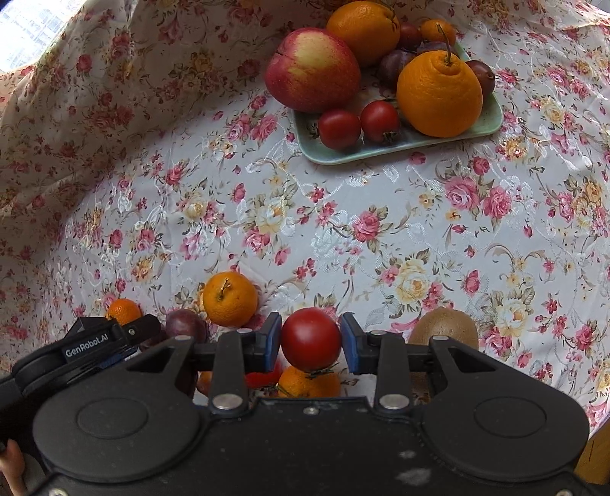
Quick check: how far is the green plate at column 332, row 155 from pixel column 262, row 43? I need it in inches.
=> About 5.8 inches apart.
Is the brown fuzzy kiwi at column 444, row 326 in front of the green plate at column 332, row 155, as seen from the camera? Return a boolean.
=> True
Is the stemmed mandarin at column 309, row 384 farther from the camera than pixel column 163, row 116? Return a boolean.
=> False
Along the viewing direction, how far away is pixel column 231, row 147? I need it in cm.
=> Pixel column 231, row 147 sits about 25.3 centimeters away.
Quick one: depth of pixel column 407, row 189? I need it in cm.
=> Roughly 21.0 centimeters.
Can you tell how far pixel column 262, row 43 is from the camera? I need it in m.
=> I'd estimate 0.229 meters.
